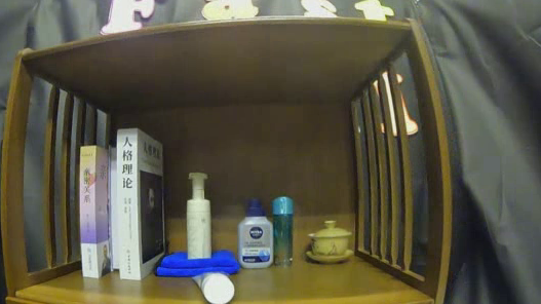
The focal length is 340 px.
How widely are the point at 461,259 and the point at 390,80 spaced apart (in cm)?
83.9

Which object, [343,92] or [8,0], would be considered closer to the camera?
[343,92]

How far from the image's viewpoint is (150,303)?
349 millimetres

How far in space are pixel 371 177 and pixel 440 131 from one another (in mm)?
256

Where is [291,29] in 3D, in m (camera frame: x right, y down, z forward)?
(0.033, -0.188, 0.423)

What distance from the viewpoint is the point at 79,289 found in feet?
1.225

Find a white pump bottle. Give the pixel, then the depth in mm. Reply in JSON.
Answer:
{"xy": [198, 217], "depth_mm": 572}

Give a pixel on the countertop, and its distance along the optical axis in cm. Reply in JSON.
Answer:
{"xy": [327, 286], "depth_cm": 43.7}

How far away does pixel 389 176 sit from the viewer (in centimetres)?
51.1

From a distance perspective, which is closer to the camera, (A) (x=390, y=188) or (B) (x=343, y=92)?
(A) (x=390, y=188)

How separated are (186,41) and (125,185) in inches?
10.35

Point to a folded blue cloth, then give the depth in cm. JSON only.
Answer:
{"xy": [196, 263], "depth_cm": 50.3}

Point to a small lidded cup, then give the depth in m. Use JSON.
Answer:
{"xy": [330, 240], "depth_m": 0.578}

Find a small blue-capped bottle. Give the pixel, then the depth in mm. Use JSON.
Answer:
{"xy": [255, 234], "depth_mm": 564}

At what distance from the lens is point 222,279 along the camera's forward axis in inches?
13.82

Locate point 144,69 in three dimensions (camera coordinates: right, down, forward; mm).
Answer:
(-196, -158, 501)

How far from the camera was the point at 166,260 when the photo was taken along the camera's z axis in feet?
1.648

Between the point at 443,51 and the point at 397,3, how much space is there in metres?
0.500

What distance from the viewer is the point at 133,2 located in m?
1.353

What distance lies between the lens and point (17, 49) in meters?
1.007

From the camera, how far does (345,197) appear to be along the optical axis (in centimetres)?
69.3
